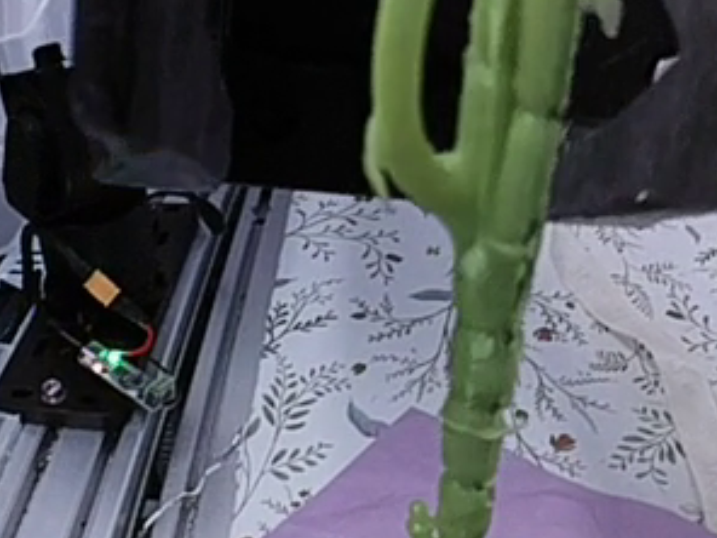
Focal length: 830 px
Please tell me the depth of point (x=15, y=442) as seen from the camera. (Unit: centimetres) Approximately 35.7 cm.
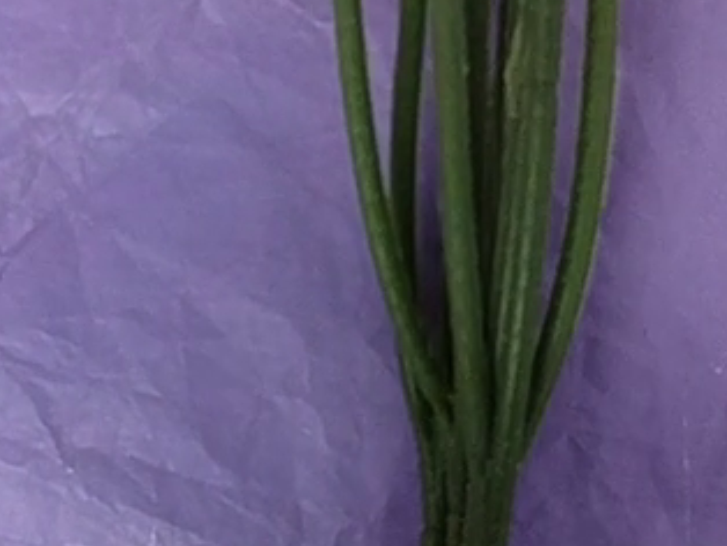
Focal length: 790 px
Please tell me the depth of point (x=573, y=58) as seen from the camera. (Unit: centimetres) Approximately 8.6 cm.
